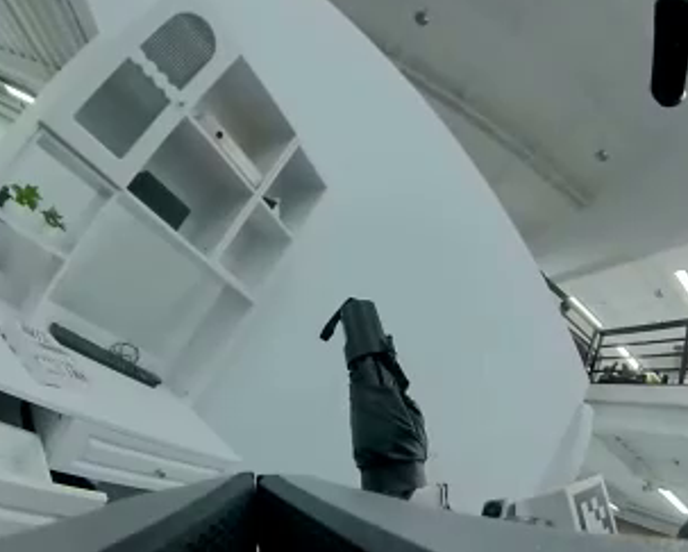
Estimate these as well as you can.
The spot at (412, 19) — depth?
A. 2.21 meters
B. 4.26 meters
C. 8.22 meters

B

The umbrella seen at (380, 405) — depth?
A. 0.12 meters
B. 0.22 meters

B

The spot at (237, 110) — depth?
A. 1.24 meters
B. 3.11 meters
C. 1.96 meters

A

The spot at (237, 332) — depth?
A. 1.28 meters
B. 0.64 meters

A

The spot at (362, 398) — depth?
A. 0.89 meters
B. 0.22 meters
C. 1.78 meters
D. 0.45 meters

B

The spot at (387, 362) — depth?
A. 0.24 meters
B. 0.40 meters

A

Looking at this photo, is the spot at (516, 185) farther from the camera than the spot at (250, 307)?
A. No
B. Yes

B

